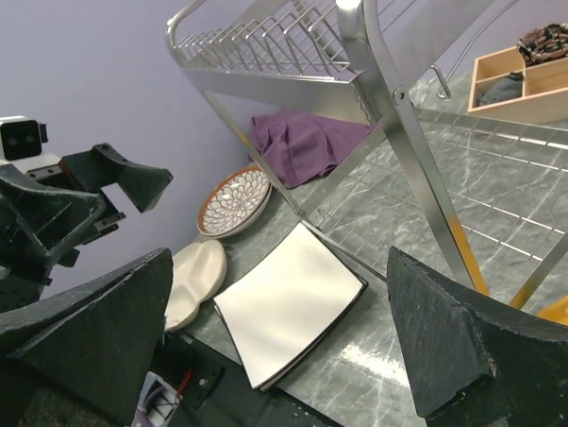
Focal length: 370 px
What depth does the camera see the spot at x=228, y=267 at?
775 mm.
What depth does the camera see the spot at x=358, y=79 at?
186 mm.
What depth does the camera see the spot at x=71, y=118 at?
775 mm.
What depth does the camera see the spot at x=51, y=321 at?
75 mm.
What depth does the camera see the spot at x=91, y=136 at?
804 mm.
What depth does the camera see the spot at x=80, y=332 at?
83 mm.
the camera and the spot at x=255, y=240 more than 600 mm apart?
Yes.
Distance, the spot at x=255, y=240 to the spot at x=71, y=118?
462 mm.
